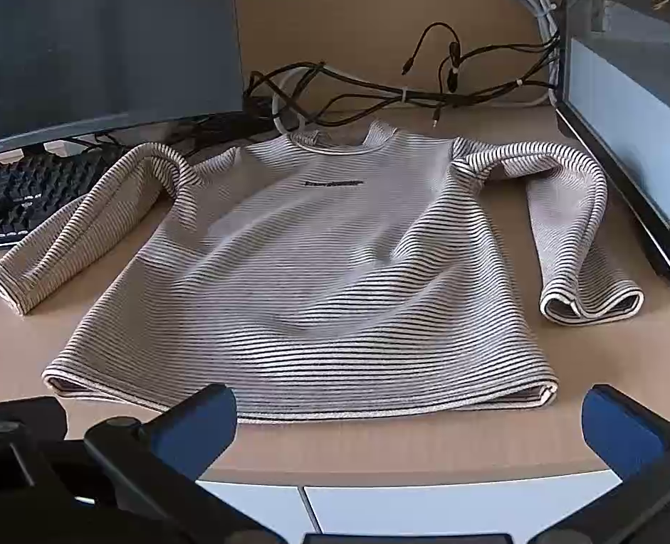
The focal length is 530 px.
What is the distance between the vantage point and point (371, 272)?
15.65 inches

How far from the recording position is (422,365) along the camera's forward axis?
32.5 cm

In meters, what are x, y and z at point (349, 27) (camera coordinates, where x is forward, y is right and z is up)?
(0.649, 0.013, 0.319)

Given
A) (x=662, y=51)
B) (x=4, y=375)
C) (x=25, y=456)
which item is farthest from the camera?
(x=4, y=375)

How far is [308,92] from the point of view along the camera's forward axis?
69.2 centimetres

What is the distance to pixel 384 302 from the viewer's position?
37.6 centimetres

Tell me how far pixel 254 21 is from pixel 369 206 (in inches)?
14.04

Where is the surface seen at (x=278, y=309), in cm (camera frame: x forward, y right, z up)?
(38.6, -4.1, -2.7)

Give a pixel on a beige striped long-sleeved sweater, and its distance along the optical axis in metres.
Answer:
(323, 278), 0.412 metres

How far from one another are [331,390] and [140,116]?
0.387m

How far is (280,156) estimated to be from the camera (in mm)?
584

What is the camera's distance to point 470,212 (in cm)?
43.4

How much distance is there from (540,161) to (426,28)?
298 millimetres

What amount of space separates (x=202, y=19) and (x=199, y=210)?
0.191 metres

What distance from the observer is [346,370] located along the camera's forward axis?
32.7 centimetres

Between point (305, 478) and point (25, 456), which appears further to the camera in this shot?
point (305, 478)

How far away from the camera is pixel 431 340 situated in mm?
341

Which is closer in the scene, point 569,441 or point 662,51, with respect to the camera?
point 569,441
